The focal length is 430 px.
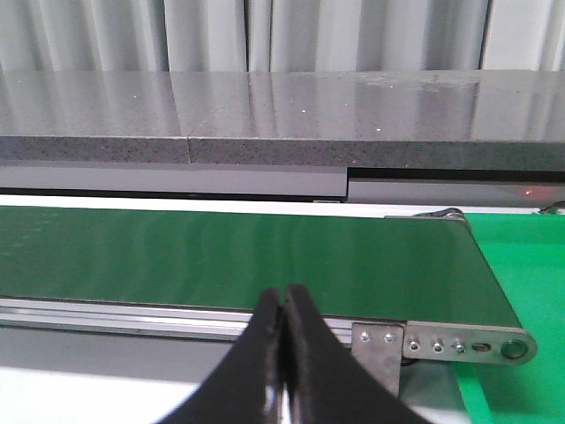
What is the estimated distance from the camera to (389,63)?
1218 mm

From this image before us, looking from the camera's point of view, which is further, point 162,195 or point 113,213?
point 162,195

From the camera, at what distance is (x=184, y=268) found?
353mm

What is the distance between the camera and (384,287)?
324mm

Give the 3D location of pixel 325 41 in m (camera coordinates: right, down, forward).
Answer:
(0.125, -0.441, 1.198)

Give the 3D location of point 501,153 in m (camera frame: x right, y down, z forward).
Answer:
(0.281, -0.061, 0.555)

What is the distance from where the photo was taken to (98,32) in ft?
4.09

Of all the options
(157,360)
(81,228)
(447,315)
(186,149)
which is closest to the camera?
(447,315)

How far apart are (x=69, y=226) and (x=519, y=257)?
0.47 metres

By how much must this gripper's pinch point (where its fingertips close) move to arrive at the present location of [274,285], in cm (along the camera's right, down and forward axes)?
(-0.7, 3.2, 21.2)

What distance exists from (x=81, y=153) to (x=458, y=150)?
516 mm

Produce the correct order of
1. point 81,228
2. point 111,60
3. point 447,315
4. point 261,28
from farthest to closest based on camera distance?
point 111,60
point 261,28
point 81,228
point 447,315

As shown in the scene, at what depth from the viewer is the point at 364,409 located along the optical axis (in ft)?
0.21

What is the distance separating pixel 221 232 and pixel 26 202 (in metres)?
0.38

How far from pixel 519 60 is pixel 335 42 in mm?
459

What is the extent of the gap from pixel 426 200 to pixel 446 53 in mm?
736

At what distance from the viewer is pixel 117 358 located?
36.3 cm

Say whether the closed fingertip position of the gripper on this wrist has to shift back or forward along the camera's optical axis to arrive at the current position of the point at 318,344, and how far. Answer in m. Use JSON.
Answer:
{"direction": "back", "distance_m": 0.033}

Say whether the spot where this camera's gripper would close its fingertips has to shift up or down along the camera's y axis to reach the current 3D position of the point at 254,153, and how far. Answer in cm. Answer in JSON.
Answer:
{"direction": "up", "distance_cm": 9.9}

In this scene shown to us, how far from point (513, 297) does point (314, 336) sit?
0.40 m

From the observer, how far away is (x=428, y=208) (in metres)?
0.60

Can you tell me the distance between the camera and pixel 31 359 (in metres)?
0.36

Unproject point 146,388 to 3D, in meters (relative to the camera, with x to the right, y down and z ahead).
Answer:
(-0.102, 0.142, 0.334)

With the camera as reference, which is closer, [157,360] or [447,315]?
[447,315]

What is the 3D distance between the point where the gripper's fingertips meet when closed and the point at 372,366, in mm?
213

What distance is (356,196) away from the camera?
0.62 metres

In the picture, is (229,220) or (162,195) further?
(162,195)
